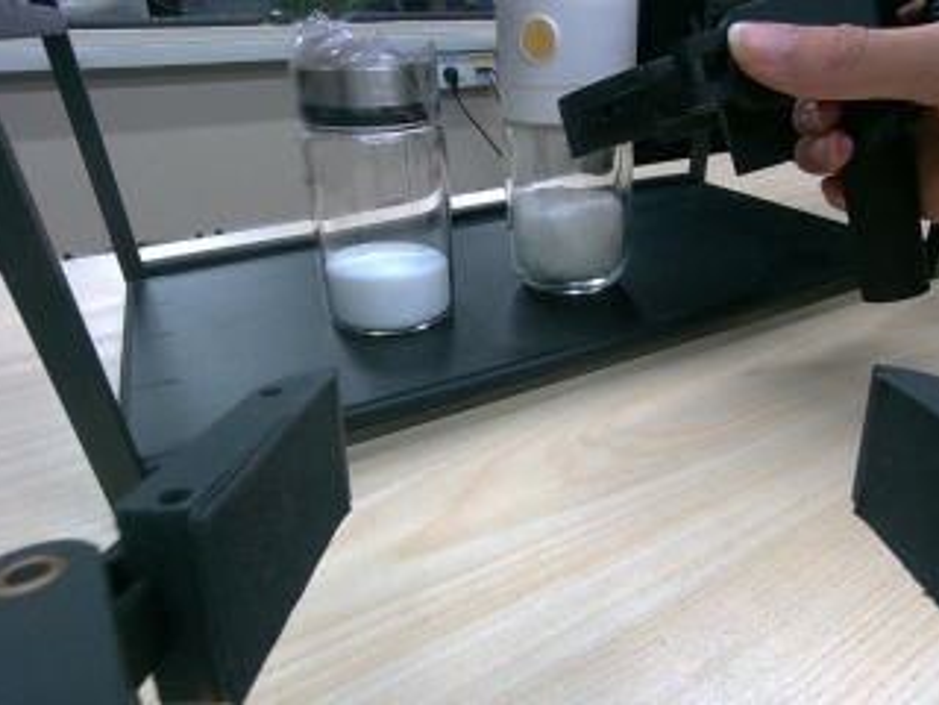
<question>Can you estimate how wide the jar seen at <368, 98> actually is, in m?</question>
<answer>Around 0.054 metres across.</answer>
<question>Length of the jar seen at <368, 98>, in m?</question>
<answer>Estimated 0.109 metres.</answer>
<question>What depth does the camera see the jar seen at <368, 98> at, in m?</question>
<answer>Depth: 0.227 metres.</answer>
